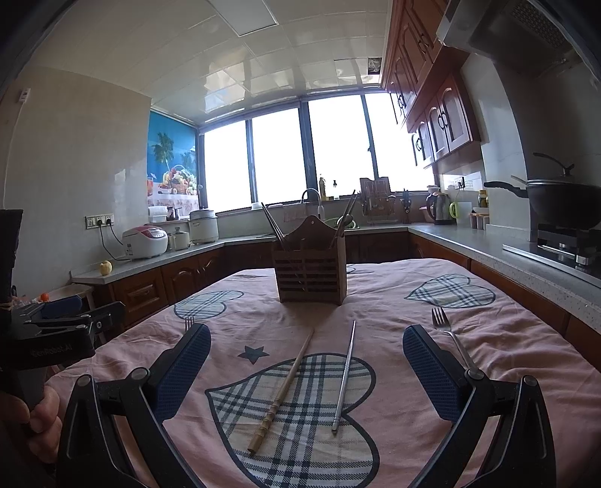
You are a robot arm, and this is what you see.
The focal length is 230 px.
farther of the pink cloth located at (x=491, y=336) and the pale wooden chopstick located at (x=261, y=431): pink cloth
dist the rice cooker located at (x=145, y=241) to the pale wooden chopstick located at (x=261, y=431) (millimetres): 1440
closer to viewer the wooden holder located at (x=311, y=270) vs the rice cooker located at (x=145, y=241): wooden holder
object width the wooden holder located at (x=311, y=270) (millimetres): 155
